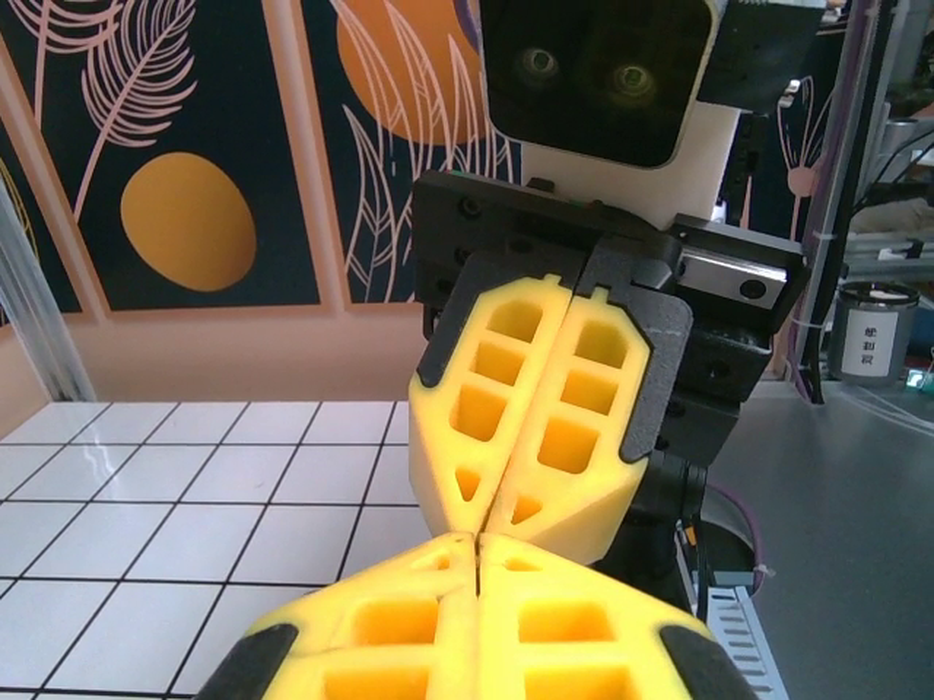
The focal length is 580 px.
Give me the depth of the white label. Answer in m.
0.668

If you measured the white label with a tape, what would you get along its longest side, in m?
0.077

